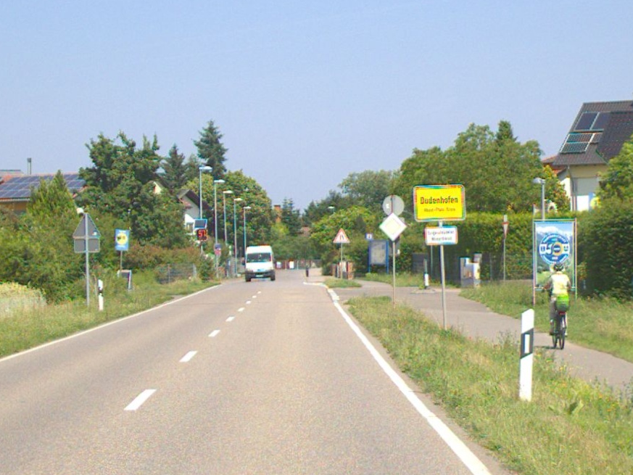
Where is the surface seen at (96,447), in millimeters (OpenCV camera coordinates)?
(-1733, 1649, 19592)

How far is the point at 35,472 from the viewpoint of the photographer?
17653mm

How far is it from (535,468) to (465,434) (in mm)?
3619

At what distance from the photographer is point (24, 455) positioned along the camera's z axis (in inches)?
753

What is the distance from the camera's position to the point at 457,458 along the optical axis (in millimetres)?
18622

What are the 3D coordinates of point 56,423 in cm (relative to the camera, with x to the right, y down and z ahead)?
(-239, 170, 2281)

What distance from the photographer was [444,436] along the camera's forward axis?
821 inches

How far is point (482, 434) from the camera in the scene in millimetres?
21020

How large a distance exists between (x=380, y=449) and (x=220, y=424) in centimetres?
328

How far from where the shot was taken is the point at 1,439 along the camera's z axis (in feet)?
68.9

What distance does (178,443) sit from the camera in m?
19.9

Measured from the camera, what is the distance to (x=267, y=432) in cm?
2124

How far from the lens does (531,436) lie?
19.0m

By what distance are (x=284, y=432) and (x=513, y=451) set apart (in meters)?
2.86

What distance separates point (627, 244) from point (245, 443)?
58.1 m

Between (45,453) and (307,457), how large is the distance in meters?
2.04

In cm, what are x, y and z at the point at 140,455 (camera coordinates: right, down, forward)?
(-133, 164, 1876)
